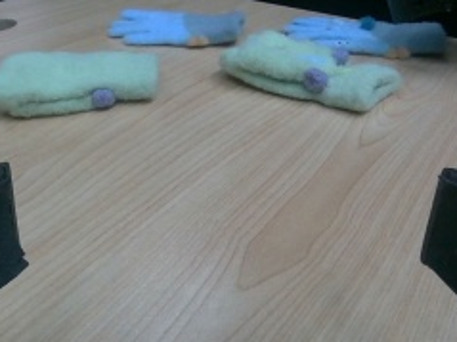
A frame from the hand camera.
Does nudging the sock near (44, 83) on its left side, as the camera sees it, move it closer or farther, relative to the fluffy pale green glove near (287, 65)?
closer
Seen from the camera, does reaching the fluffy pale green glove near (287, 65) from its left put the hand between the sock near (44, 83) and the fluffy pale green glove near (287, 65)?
yes
